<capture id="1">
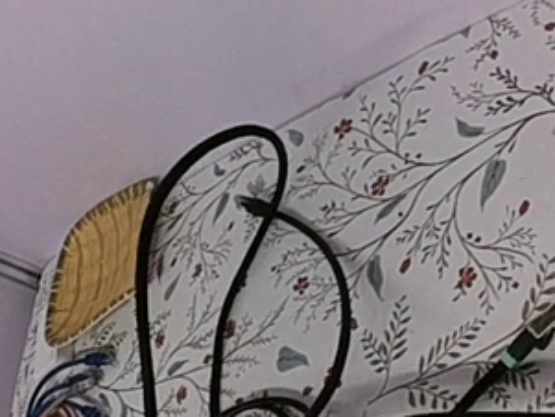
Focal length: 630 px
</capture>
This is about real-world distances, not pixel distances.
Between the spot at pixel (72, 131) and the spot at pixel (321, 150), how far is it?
Approx. 268 mm.
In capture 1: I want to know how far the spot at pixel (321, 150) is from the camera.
Approx. 492 mm.
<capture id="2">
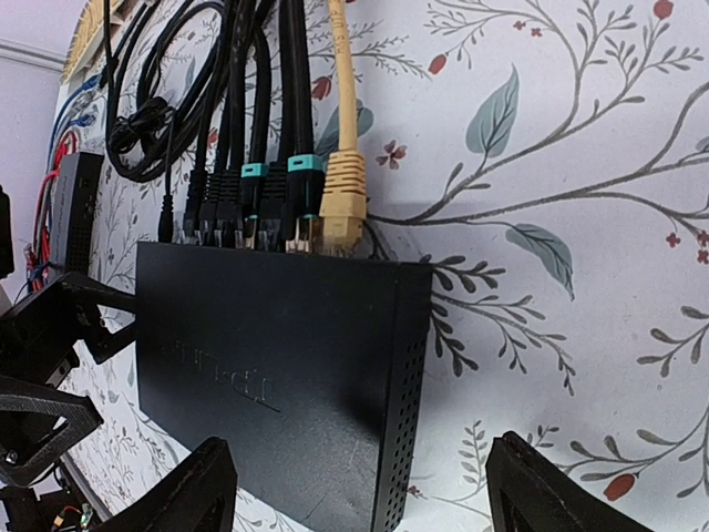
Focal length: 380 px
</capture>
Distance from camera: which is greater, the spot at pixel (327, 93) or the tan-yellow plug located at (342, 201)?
The spot at pixel (327, 93).
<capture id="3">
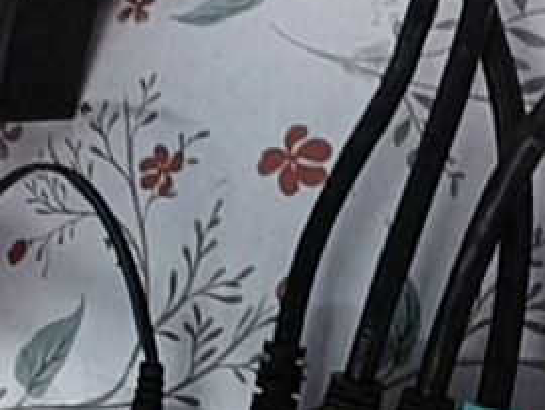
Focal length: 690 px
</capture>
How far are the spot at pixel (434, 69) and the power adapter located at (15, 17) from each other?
Approx. 100 mm.
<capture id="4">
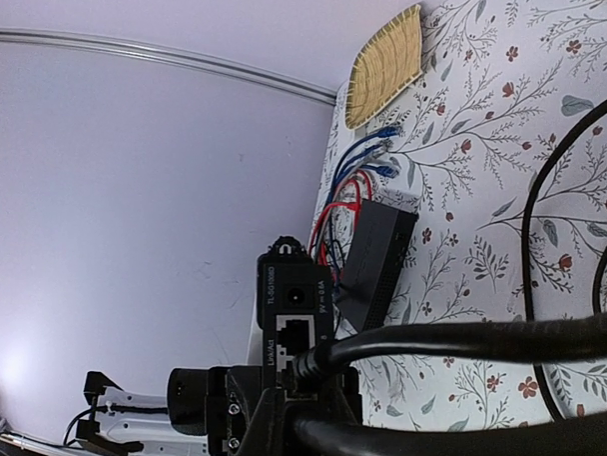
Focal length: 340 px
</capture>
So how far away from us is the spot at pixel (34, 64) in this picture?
Approx. 569 mm.
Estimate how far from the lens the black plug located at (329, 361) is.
Approx. 74 mm.
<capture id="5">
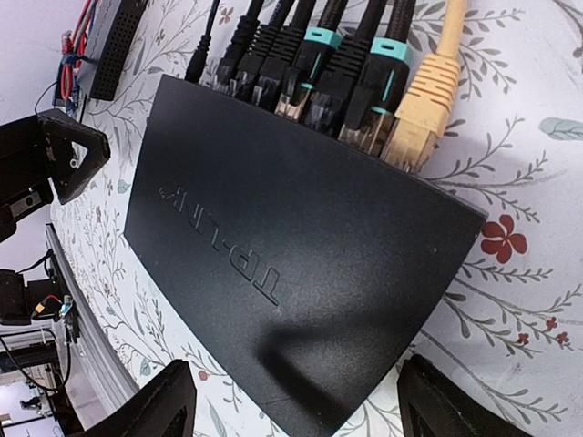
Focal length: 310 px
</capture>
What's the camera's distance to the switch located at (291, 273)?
Approx. 92 mm.
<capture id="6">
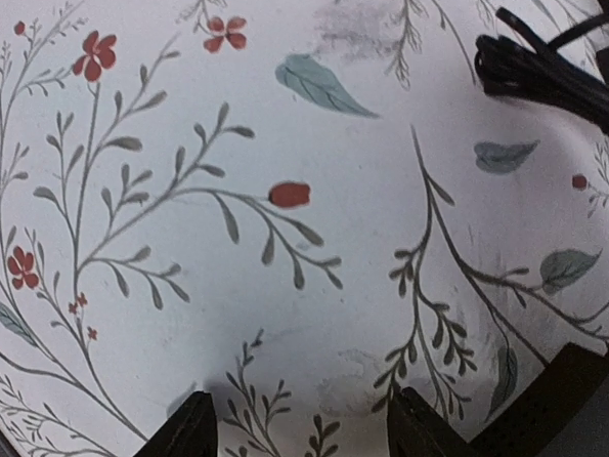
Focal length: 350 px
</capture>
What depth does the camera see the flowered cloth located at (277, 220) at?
Approx. 94 mm.
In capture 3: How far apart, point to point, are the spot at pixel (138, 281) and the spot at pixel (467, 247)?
Approx. 84 mm.
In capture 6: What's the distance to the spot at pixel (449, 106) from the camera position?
Approx. 95 mm.
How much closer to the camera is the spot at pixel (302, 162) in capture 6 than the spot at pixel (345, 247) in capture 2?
25 mm.
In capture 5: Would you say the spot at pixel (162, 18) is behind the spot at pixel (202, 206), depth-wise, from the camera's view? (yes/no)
Yes.
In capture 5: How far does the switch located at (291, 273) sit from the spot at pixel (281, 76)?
Approx. 68 mm.
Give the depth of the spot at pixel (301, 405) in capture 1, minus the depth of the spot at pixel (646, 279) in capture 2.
311 mm.
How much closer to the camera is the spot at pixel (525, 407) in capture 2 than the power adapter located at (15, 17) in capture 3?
54 mm.
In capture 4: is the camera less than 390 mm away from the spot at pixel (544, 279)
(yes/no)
Yes.
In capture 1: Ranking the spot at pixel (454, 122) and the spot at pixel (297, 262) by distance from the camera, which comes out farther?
The spot at pixel (297, 262).
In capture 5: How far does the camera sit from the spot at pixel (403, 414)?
Approx. 88 mm.
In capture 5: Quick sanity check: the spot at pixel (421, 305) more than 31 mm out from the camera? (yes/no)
Yes.
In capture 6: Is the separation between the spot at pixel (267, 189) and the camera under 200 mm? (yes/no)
Yes.
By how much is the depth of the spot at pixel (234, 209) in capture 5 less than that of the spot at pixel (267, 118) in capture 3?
59 mm.
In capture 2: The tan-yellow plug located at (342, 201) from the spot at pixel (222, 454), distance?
Approx. 82 mm.
